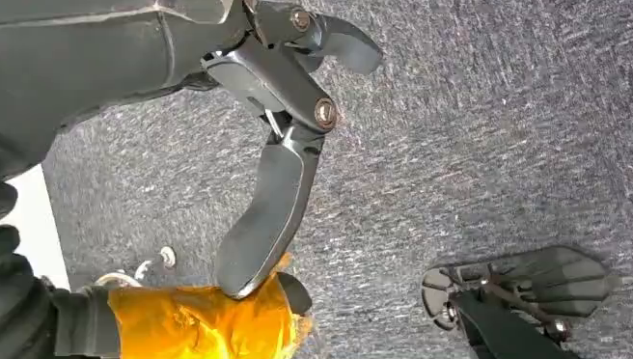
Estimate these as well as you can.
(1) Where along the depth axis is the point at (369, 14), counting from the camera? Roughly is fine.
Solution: 64 centimetres
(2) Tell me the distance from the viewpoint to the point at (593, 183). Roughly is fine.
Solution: 51 centimetres
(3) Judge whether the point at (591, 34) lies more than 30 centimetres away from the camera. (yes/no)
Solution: Yes
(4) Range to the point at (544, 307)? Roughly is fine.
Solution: 54 centimetres
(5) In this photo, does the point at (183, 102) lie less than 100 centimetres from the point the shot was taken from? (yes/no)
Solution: Yes
